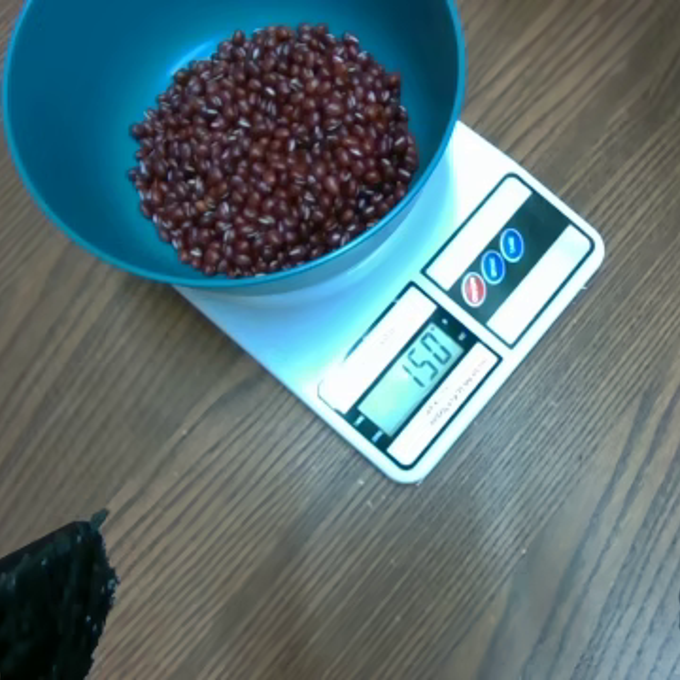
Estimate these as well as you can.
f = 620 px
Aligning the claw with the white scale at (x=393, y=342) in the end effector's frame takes 0.7cm to the left and 5.2cm down.
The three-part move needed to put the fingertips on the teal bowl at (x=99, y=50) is 13.1cm to the left, 7.0cm up and 21.2cm forward.
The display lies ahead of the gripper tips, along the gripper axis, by 17.3cm.
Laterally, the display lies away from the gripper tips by 0.2cm to the right.
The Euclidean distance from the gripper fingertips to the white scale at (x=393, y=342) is 18.8cm.
